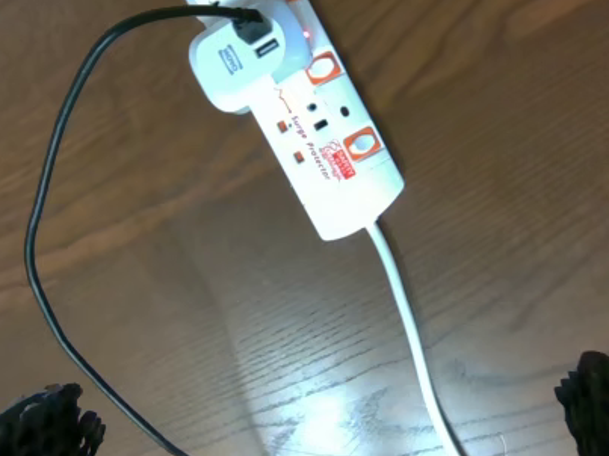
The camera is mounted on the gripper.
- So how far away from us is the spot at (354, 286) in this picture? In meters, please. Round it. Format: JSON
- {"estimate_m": 0.35}
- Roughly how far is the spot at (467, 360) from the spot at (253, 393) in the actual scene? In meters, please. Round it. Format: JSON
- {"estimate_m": 0.16}
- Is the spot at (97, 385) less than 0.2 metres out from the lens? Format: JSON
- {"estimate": false}
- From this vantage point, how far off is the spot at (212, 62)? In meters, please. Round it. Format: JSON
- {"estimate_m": 0.29}
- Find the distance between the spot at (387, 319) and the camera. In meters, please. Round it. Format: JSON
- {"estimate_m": 0.35}
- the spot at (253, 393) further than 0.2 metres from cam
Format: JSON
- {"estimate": true}
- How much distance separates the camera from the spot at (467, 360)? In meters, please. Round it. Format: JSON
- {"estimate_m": 0.35}
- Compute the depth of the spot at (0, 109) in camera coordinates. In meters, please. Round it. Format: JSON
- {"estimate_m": 0.36}
